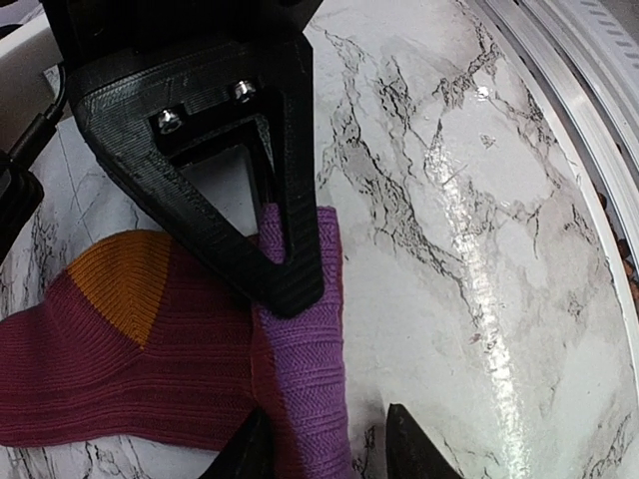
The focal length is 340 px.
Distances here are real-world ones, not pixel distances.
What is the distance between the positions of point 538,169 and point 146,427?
18.9 centimetres

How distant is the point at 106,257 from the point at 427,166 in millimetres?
129

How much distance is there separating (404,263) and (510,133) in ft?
0.248

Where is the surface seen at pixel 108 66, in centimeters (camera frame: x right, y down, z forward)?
(-5.1, -4.2, 6.0)

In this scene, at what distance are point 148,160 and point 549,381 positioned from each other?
143mm

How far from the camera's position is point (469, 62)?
13.8cm

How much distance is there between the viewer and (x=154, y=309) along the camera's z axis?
0.118 metres

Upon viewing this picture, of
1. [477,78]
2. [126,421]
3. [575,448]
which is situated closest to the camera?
[575,448]

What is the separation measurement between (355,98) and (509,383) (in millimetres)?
130

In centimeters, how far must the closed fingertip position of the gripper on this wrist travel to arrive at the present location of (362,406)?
1.6

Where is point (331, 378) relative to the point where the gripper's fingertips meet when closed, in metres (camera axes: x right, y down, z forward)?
(0.001, -0.014, 0.001)

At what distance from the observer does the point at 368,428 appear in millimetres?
102

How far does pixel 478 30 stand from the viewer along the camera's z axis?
143 millimetres

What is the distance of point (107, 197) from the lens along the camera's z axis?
145 millimetres

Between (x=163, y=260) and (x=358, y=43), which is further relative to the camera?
(x=358, y=43)

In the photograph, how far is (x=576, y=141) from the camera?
121mm

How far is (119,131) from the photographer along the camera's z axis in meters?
0.064

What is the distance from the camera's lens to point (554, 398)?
0.309 feet

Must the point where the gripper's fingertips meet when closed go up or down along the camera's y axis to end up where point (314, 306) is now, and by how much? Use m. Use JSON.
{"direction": "up", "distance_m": 0.036}

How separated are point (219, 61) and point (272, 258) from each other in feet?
0.183

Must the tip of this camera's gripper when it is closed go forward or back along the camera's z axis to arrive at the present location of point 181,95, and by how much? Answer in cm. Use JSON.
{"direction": "back", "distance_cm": 2.3}

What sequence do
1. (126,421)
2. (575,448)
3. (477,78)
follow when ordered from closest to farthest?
(575,448), (126,421), (477,78)

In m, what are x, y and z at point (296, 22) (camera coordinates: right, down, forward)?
(-0.008, -0.062, 0.079)

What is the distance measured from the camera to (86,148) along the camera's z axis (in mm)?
160

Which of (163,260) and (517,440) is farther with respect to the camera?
(163,260)

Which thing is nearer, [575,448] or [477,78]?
[575,448]

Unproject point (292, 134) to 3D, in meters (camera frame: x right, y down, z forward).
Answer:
(-0.009, -0.030, 0.088)
